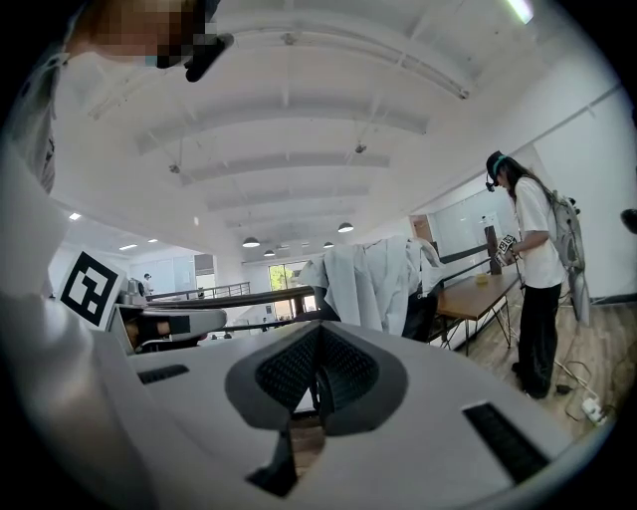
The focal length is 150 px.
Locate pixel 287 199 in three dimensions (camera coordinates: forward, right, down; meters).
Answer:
(4.688, -1.129, -1.644)

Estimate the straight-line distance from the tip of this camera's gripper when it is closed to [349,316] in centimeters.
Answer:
22.4

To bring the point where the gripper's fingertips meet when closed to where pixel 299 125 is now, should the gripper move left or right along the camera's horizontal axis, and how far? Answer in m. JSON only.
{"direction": "left", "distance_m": 0.415}

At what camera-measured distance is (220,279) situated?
5474mm

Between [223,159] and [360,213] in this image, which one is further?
[360,213]

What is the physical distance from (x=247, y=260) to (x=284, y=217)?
11.340 feet

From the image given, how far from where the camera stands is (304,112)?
190.9 cm

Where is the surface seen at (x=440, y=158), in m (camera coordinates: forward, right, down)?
(2.258, 2.361, -1.822)

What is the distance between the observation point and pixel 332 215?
6175 mm

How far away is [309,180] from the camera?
4163 mm

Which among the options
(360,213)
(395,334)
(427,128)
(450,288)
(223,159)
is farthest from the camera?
(360,213)

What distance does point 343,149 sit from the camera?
3140 millimetres

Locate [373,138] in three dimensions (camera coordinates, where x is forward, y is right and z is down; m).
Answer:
(2.809, 1.155, -2.481)

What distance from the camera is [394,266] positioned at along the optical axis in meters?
0.309

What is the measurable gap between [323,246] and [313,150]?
5.345 m

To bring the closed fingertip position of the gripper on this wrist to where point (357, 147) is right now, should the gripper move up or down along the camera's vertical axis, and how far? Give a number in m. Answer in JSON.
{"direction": "up", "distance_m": 1.697}

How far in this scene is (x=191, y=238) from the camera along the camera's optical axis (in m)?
3.884

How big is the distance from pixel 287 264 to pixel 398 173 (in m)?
6.451

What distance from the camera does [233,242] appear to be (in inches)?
254.59

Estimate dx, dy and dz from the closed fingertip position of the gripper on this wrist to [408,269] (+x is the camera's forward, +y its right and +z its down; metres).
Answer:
(0.194, 0.196, -0.011)

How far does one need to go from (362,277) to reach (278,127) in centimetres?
318.5

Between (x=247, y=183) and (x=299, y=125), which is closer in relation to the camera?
(x=299, y=125)

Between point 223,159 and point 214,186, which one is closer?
point 223,159

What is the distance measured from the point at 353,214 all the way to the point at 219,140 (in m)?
5.790

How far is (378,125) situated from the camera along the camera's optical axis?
85.52 inches

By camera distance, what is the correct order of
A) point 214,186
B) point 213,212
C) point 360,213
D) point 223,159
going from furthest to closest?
point 360,213
point 213,212
point 214,186
point 223,159

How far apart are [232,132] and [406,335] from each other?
3555 millimetres
